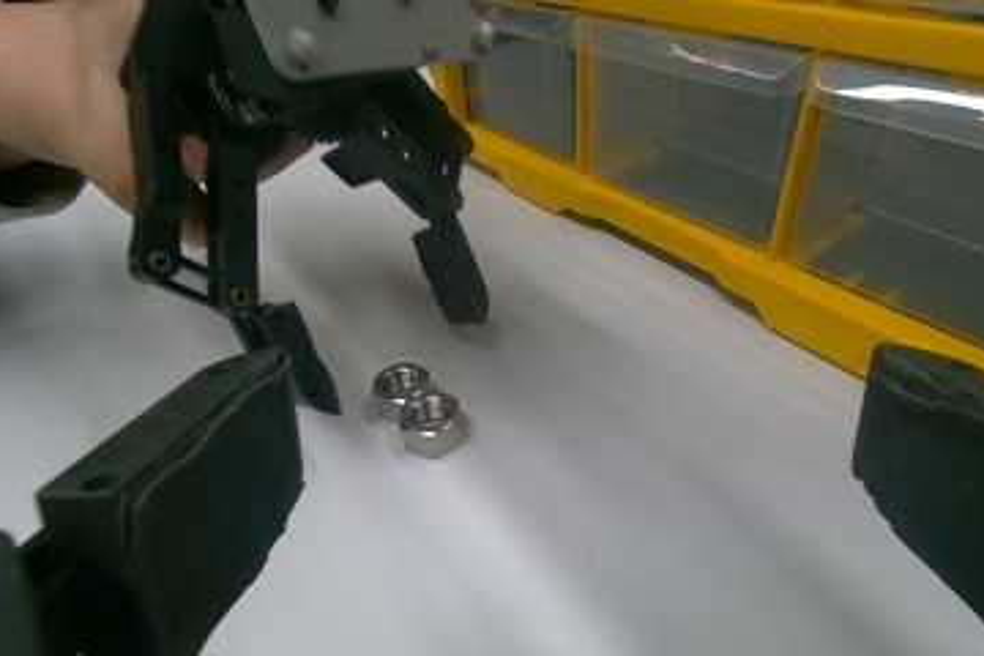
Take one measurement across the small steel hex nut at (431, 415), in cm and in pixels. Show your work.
Physical size ≈ 2.3 cm
Endpoints: (431, 392), (431, 457)
Size in the image = 457 - 392 = 65 px
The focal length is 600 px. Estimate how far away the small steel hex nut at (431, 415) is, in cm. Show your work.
Depth = focal length × physical size / size in the image = 600 × 2.3 / 65 = 21.2 cm
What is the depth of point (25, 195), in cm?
24.8
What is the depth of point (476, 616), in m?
0.16
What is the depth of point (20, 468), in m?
0.21
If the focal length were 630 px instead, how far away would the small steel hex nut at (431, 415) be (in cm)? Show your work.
Depth = focal length × physical size / size in the image = 630 × 2.3 / 65 = 22.3 cm
